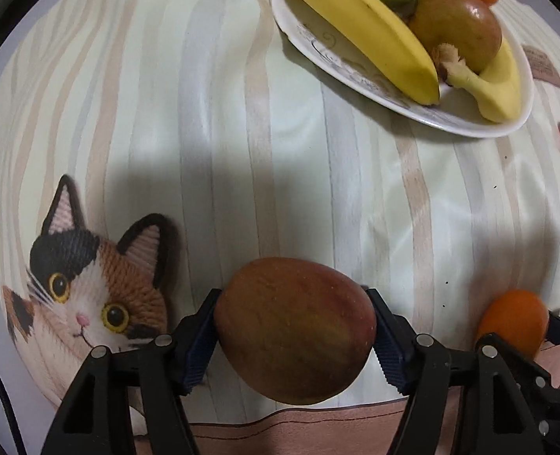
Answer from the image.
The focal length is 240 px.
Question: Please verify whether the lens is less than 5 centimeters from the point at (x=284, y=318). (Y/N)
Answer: N.

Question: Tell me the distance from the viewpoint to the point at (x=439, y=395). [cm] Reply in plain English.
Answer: The point at (x=439, y=395) sits 4.4 centimeters from the camera.

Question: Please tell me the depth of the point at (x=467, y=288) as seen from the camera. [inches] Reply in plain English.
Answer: In this image, the depth of the point at (x=467, y=288) is roughly 3.9 inches.

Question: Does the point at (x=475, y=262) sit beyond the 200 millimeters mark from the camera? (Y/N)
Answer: N.

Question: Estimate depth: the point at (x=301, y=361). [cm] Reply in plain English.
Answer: The estimated depth of the point at (x=301, y=361) from the camera is 7.5 centimeters.

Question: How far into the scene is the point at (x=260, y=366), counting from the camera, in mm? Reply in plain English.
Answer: Along the camera's viewing axis, the point at (x=260, y=366) is 79 millimeters out.

